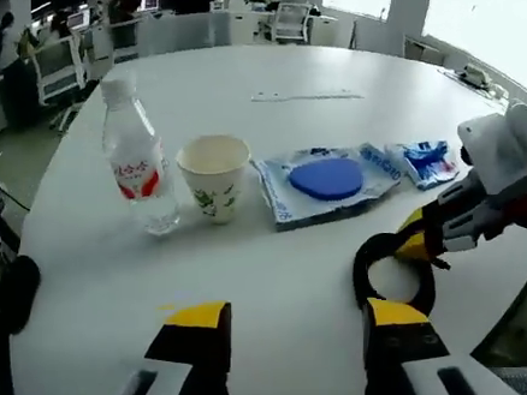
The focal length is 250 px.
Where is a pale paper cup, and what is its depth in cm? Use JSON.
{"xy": [213, 161], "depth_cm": 27.0}
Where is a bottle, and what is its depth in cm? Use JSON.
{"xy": [134, 151], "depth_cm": 17.8}
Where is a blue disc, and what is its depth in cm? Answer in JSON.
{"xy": [331, 179], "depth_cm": 34.0}
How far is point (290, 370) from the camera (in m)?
0.175
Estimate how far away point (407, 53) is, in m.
2.077
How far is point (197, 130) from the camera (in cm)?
41.4
